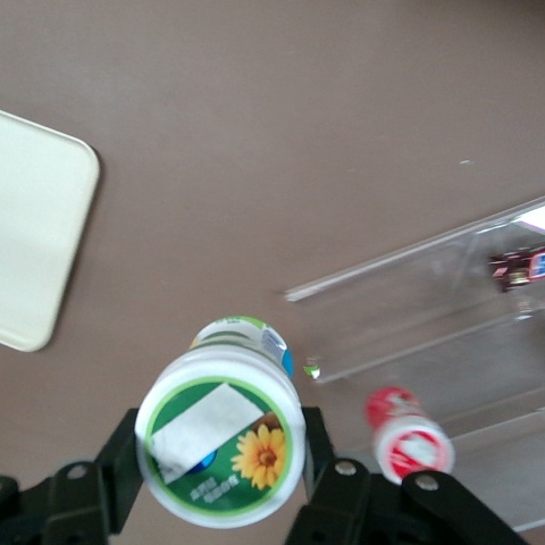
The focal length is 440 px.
### how wide the sunflower is?
1.5 centimeters

